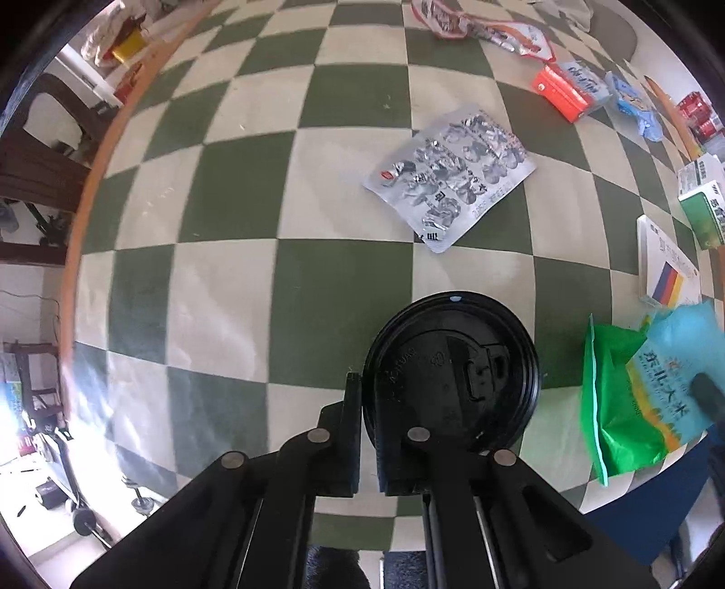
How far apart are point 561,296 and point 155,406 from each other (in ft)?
0.843

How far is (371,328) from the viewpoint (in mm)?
131

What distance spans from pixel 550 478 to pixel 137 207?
1.116ft

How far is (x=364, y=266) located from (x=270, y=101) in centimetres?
13.9

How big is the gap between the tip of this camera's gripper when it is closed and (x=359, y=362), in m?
0.009

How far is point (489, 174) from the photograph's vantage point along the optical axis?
0.439 feet

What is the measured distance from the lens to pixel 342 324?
0.433ft

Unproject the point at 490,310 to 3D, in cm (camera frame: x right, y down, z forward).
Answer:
(5.9, 0.2, 11.8)

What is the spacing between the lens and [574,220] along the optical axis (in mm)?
131

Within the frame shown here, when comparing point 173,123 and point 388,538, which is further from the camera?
point 173,123

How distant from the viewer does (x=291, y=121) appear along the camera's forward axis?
0.142 meters

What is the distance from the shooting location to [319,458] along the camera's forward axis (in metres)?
0.070

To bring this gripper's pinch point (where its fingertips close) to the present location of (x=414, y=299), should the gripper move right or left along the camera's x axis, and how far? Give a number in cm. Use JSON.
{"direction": "right", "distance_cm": 2.5}

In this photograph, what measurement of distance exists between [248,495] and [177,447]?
12.2cm

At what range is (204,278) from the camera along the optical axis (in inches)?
5.37

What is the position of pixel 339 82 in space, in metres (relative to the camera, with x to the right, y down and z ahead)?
(-0.016, -0.155, 0.144)

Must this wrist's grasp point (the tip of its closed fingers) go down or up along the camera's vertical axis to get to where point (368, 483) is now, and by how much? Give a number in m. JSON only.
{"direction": "down", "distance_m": 0.061}

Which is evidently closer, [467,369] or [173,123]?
[467,369]

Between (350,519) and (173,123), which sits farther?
(173,123)

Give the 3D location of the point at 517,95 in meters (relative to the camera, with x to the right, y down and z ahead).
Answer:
(0.119, -0.163, 0.140)

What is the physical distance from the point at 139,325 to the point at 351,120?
0.187m

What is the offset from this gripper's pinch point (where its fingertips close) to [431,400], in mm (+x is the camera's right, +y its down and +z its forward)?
(33, 10, -7)

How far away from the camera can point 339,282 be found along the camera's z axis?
133 millimetres

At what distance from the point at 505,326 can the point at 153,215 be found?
223 mm

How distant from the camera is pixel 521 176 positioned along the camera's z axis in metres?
0.134
